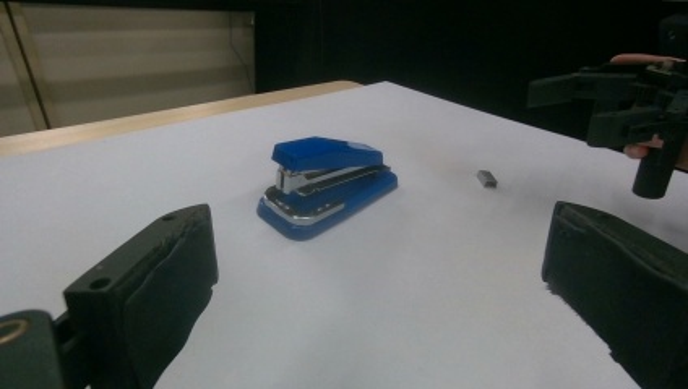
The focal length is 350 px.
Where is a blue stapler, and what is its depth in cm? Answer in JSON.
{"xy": [335, 177], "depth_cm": 28.9}
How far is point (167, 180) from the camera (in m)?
0.304
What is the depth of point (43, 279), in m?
0.201
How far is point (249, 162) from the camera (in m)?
0.349
